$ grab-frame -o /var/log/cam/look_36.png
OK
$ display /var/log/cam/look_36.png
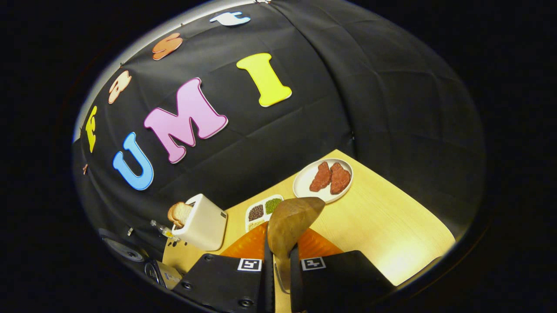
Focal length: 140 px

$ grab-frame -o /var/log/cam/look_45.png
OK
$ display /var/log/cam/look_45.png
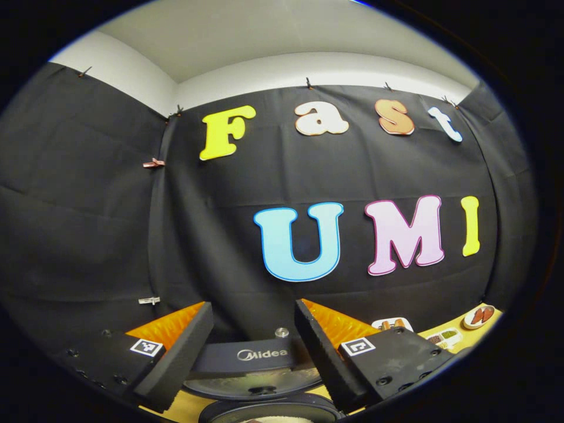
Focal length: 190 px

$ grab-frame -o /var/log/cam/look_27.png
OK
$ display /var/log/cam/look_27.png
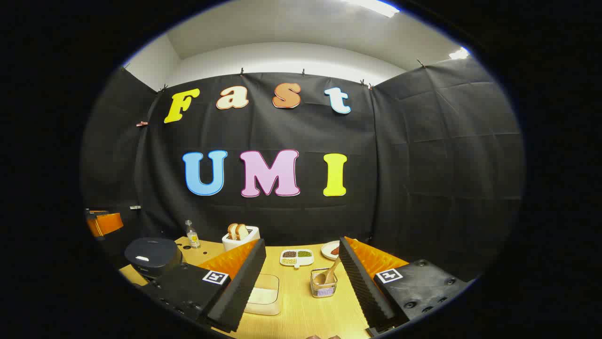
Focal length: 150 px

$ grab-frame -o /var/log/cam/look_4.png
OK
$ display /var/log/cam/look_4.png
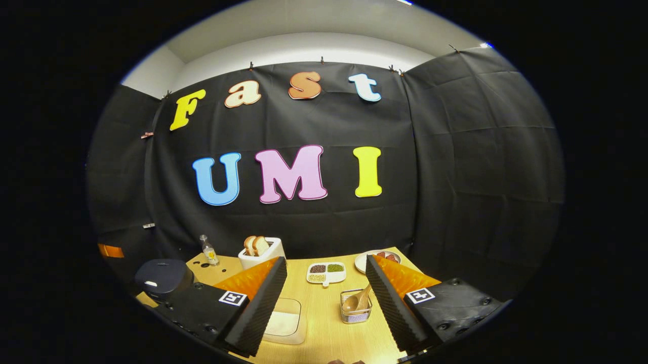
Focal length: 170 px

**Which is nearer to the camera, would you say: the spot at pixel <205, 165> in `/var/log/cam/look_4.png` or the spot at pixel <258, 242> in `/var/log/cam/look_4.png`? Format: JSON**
{"value": "spot at pixel <258, 242> in `/var/log/cam/look_4.png`"}

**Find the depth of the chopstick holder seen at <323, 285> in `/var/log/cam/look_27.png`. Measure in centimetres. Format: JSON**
{"value_cm": 31.9}

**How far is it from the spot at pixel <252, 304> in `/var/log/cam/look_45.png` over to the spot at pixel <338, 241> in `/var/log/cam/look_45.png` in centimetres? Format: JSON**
{"value_cm": 41.5}

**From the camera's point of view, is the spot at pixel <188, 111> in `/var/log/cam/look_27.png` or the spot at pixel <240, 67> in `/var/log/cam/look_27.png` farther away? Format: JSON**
{"value": "spot at pixel <240, 67> in `/var/log/cam/look_27.png`"}

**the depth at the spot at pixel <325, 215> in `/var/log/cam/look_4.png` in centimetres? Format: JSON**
{"value_cm": 85.0}

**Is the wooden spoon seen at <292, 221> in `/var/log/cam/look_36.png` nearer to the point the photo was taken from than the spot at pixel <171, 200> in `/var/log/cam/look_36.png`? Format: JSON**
{"value": true}

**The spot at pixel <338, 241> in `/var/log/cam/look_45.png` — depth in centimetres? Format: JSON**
{"value_cm": 64.0}

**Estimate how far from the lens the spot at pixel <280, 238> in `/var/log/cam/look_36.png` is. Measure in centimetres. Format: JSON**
{"value_cm": 8.2}

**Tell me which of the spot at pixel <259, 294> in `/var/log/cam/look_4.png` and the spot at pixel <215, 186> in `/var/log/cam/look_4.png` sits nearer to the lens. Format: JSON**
{"value": "spot at pixel <259, 294> in `/var/log/cam/look_4.png`"}

